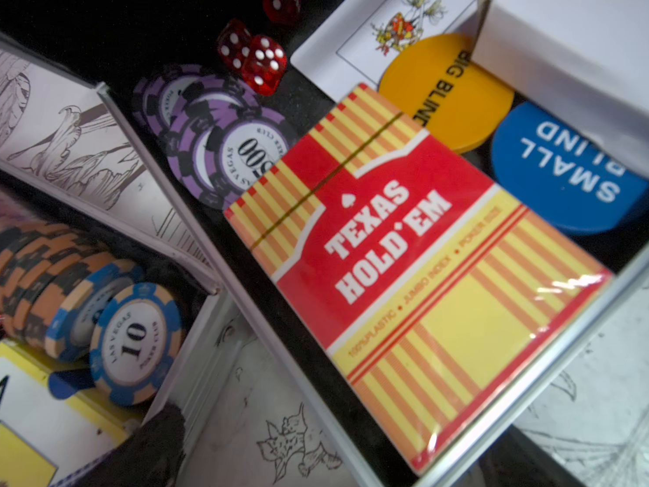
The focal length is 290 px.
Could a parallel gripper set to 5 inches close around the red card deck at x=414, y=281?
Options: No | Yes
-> Yes
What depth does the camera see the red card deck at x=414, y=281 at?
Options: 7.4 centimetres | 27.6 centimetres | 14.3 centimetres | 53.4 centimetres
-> 7.4 centimetres
